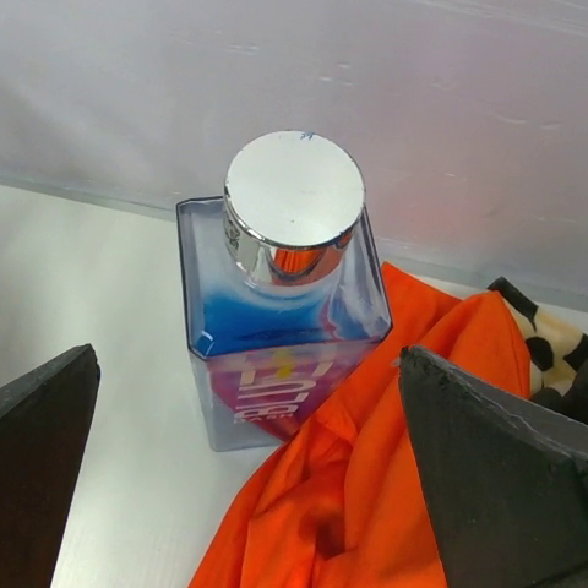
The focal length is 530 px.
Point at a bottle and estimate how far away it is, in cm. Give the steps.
Location: (288, 317)
Endpoints: (185, 306), (379, 266)
Apparent size = √((379 − 185)² + (306 − 266)²) = 198 px
Real size ≈ 5.8 cm
Depth = focal length × real size / apparent size = 530 × 5.8 / 198 = 15.5 cm
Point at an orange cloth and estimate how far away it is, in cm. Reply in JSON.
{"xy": [325, 526], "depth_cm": 34.4}
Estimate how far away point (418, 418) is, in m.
0.134
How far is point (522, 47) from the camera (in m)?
0.272
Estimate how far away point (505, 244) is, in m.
0.434
